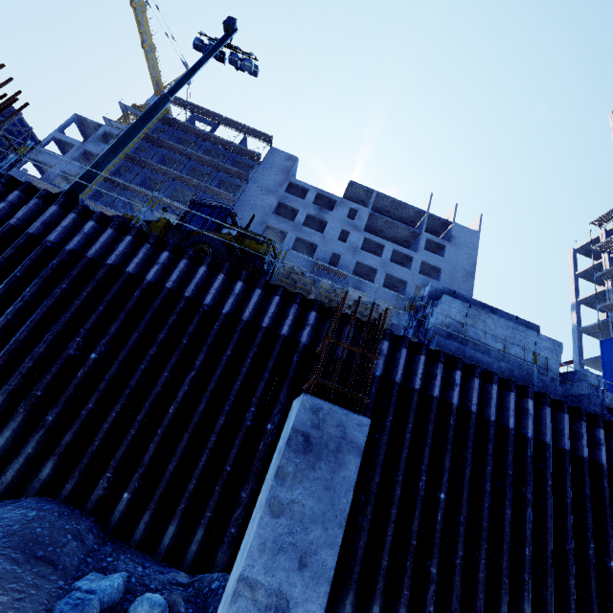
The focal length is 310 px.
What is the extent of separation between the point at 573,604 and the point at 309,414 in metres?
8.30

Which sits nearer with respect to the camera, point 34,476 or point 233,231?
point 34,476

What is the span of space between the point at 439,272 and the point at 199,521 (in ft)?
137

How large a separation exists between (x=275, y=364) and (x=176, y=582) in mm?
4016

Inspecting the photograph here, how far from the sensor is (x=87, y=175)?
905 centimetres

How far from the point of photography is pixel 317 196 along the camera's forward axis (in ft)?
140

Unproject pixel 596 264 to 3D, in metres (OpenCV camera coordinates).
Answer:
(34.12, -4.91, 36.09)

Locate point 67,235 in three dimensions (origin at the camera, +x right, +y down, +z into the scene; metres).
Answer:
(-5.88, -1.76, 7.54)

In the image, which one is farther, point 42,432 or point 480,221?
point 480,221

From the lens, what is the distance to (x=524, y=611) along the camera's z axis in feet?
19.7

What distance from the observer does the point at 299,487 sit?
7.44ft

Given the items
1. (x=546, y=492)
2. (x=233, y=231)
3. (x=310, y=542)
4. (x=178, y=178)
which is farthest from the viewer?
(x=178, y=178)

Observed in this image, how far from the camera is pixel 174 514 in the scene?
18.5 feet

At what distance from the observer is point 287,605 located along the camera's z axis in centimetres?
199

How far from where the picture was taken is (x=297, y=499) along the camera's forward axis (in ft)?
7.33

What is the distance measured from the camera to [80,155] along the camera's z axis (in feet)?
130

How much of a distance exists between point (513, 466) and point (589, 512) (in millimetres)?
1816

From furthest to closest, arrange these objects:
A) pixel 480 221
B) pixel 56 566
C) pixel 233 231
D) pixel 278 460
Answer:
pixel 480 221 → pixel 233 231 → pixel 56 566 → pixel 278 460

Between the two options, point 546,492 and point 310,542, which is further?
point 546,492

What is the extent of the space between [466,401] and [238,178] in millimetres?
39113

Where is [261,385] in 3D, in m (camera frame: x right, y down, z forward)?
(-1.01, 1.76, 6.82)

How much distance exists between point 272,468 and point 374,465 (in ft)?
16.0

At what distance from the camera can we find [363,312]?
931cm
